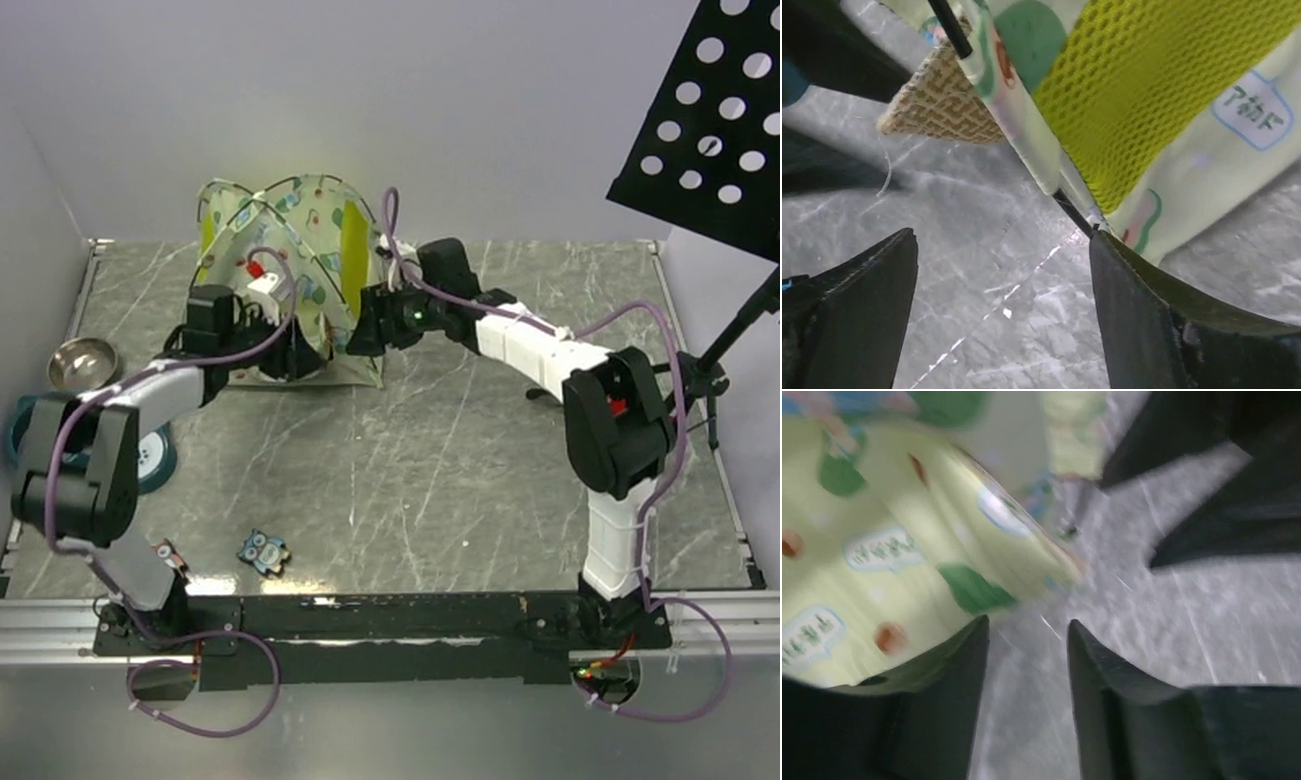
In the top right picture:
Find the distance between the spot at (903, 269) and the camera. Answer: That's 5 inches.
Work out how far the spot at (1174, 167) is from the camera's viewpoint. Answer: It's roughly 8 inches from the lens.
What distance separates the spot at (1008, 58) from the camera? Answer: Close to 5 inches.
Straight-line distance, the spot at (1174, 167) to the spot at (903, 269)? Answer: About 5 inches.
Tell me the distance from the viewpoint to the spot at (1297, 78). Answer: It's 7 inches away.
